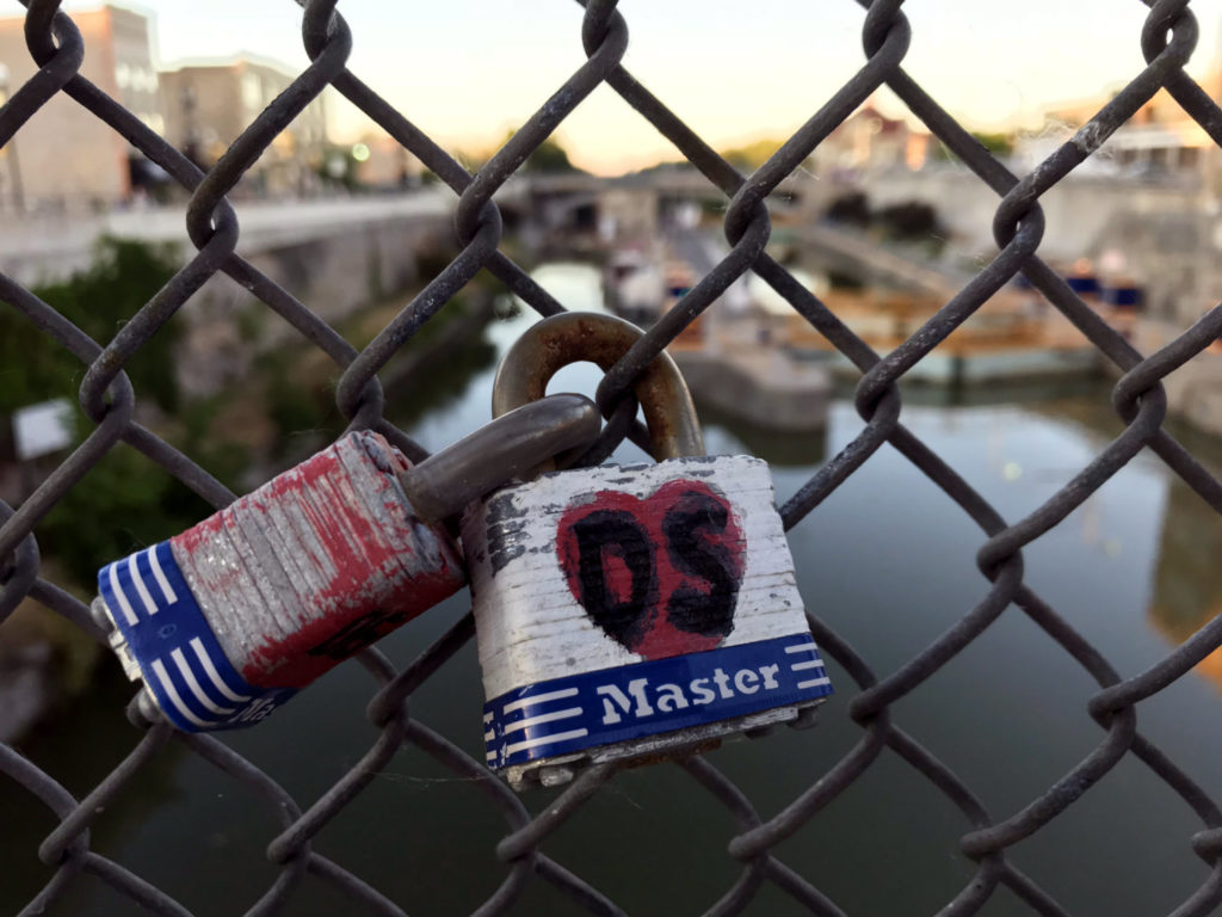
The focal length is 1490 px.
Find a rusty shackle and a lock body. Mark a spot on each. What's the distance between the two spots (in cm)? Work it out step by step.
Rusty shackle: at (605, 354), depth ≈ 19.4 cm
Lock body: at (635, 614), depth ≈ 18.0 cm
Offset across the image ≈ 3.3 cm
Depth offset = 19.4 - 18.0 = 1.4 cm
Distance = √(offset across the image² + depth offset²) = √(3.3² + 1.4²) = 3.6 cm
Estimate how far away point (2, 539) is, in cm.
19.8
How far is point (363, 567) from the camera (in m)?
0.17
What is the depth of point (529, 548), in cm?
17.8
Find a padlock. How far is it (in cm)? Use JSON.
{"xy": [309, 567], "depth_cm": 17.1}
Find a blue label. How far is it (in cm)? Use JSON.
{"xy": [650, 697], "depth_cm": 17.7}
